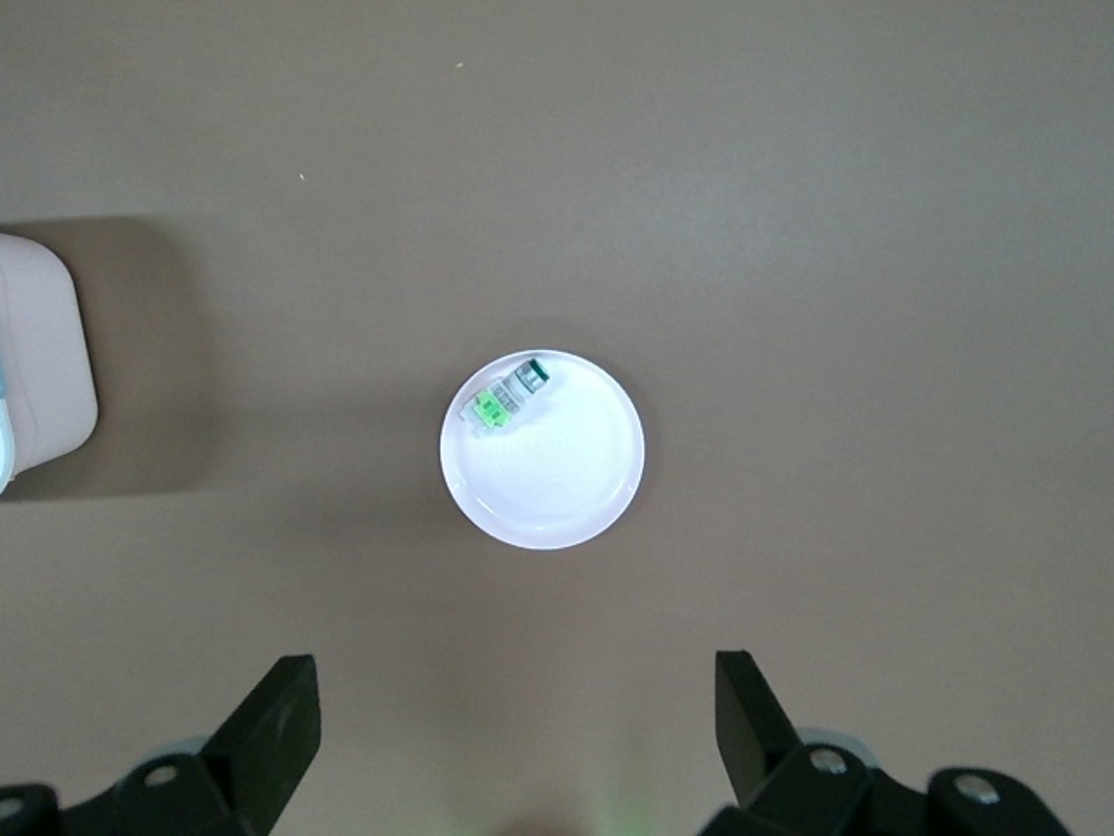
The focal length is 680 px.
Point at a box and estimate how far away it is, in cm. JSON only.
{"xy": [44, 356], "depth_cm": 54.9}
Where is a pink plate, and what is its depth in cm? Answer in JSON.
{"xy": [557, 471], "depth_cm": 62.5}
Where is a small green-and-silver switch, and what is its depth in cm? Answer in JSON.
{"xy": [496, 404], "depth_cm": 59.0}
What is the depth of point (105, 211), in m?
0.600
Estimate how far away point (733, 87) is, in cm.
56.4
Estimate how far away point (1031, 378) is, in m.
0.599
